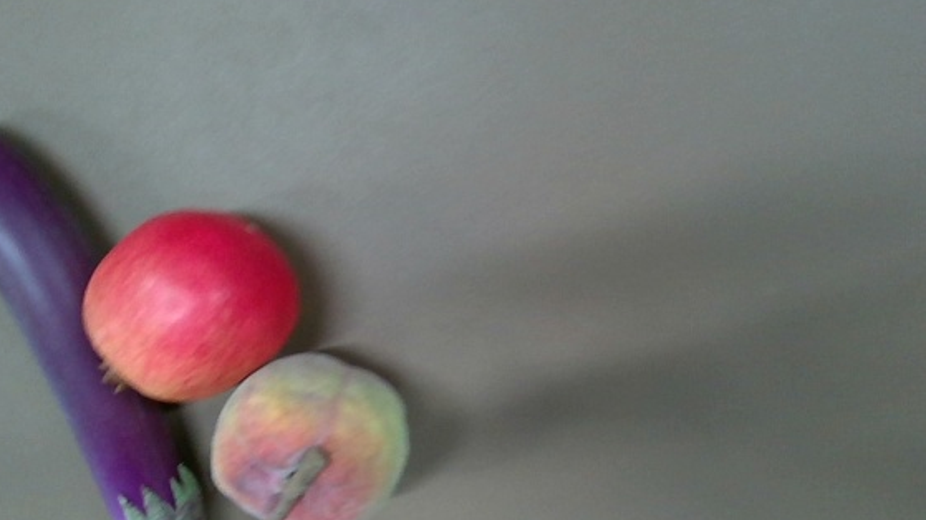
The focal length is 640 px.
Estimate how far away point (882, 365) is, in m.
0.285
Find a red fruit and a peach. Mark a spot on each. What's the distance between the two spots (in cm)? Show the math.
Red fruit: pixel (191, 303), depth: about 23.0 cm
Peach: pixel (312, 441), depth: about 23.6 cm
Gap in the image plane: about 6.6 cm
Depth gap = 23.6 - 23.0 = 0.6 cm
Straight-line distance = sqrt(gap in the image plane^2 + depth gap^2) = sqrt(6.6^2 + 0.6^2) = 6.6 cm
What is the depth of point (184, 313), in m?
0.230
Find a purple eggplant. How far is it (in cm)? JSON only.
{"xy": [40, 259], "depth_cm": 26.3}
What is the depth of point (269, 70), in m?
0.277
